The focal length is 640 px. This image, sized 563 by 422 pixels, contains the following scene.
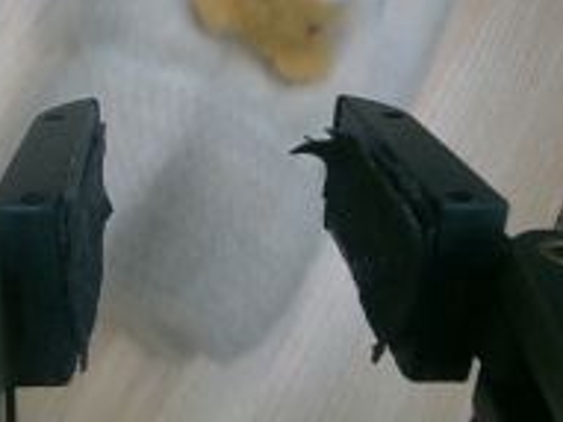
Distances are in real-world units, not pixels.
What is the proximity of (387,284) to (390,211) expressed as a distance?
10 mm

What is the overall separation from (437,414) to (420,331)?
12.6cm

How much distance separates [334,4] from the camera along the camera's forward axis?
14.5 centimetres

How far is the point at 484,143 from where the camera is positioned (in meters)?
0.215

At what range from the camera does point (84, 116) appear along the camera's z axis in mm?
100

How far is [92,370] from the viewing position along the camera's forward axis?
169mm

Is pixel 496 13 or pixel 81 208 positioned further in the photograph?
pixel 496 13

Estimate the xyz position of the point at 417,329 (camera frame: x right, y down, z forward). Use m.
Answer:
(0.017, 0.015, 0.086)

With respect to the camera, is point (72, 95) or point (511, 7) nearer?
point (72, 95)

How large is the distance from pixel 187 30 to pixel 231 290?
0.210 feet

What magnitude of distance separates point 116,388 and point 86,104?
0.305 feet

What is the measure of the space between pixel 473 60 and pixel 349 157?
5.04 inches

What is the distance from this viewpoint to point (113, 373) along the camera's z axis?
171mm

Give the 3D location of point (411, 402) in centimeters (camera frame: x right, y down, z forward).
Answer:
(3.6, 5.5, 19.9)

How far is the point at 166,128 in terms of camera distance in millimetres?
148

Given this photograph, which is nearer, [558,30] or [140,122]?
[140,122]

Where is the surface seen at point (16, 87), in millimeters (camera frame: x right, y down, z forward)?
(-74, -34, 168)

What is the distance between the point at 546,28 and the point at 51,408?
0.197 metres

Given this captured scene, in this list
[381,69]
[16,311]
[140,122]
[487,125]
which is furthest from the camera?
[487,125]

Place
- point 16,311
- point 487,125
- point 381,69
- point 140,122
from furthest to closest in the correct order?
point 487,125, point 381,69, point 140,122, point 16,311

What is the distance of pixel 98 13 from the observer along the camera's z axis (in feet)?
0.488

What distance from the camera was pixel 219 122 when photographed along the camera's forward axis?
150mm

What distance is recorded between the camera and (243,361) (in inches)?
7.20
